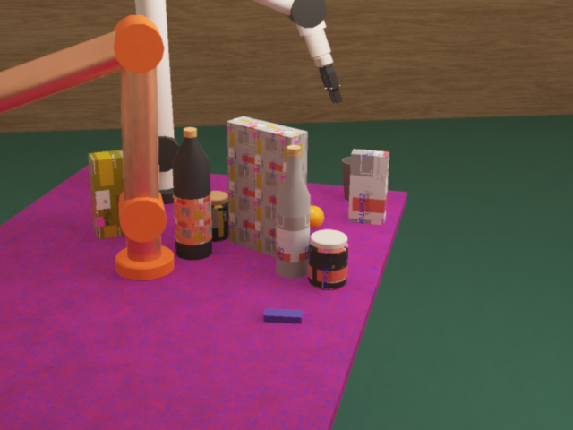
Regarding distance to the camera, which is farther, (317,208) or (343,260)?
(317,208)

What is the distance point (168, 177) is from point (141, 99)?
585 millimetres

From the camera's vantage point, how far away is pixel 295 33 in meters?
5.486

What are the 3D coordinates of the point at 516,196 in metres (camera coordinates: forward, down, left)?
(4.485, -0.096, -1.199)

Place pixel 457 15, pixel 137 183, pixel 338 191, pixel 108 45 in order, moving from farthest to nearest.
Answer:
pixel 457 15, pixel 338 191, pixel 137 183, pixel 108 45

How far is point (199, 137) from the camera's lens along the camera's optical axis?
17.699 ft

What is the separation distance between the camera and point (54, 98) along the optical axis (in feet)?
17.777

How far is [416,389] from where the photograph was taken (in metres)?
2.833

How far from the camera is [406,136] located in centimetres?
545.3

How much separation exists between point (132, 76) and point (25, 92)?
0.722ft

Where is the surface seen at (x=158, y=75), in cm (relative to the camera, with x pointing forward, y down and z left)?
(226.4, -36.7, 33.6)

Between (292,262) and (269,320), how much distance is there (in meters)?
0.213

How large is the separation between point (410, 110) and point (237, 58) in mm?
1225

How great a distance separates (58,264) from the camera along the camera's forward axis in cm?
201.7

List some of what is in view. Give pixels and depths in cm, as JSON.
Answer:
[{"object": "jar", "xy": [328, 260], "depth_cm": 187.3}, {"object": "bottle", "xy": [293, 220], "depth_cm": 190.8}]

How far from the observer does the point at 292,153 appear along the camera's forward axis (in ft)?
6.146

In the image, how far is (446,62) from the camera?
5.705 m

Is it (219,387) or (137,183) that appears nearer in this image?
(219,387)
